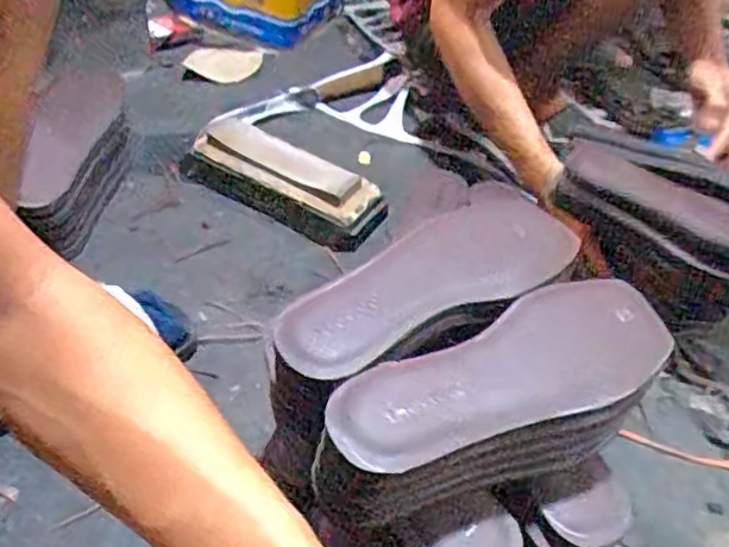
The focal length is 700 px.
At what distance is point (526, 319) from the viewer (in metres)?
0.463

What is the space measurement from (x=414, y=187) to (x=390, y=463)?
0.558 metres

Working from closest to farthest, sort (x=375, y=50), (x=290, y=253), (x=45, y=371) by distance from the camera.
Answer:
(x=45, y=371) → (x=290, y=253) → (x=375, y=50)

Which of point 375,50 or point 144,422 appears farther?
point 375,50

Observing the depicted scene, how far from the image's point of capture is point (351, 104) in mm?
1088

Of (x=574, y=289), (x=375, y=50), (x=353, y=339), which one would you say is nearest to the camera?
(x=353, y=339)

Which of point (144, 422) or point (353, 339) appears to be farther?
point (353, 339)

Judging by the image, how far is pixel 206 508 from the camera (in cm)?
31.8

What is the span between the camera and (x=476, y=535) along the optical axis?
1.435 feet

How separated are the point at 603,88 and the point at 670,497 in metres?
0.790

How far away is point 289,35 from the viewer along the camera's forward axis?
118.6 cm

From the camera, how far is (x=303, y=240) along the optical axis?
852 millimetres

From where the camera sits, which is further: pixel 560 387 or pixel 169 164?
pixel 169 164

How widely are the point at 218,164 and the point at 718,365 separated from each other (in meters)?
0.647

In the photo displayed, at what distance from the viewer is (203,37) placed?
1196mm

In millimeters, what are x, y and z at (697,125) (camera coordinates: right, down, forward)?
(384, -171, 792)

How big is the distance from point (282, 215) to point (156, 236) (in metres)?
0.151

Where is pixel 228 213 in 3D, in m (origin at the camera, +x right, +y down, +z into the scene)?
(-0.169, -0.075, 0.876)

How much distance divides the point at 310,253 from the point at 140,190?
244 mm

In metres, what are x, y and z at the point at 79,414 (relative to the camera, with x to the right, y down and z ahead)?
(-0.130, 0.064, 0.321)

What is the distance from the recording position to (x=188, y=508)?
1.044 ft

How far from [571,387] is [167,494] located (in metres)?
0.241

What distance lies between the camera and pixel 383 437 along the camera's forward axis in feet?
1.283
